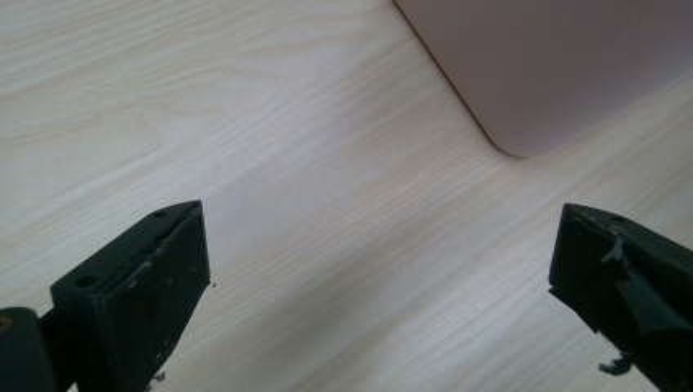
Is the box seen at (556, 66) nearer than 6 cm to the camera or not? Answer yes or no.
no
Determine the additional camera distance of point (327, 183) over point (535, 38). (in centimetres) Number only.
4.0
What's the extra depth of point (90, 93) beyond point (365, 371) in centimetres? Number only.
2.4
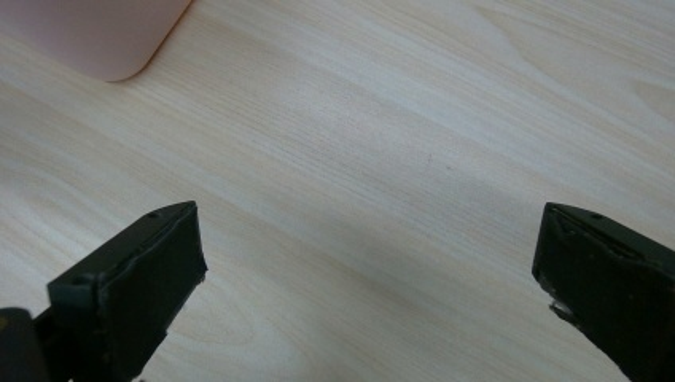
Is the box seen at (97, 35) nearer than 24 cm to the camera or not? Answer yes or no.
yes
